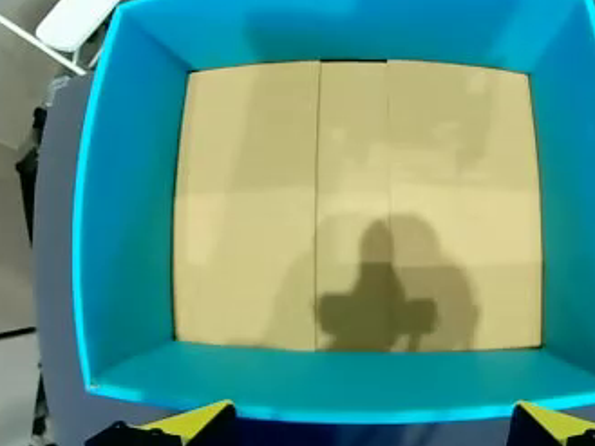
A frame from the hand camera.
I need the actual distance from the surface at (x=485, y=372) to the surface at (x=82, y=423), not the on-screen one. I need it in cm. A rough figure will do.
Around 47 cm
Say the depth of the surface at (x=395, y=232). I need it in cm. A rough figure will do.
Around 33 cm
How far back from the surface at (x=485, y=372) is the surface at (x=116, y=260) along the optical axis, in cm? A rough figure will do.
Around 4 cm
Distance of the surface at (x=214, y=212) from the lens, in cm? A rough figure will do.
Around 37 cm
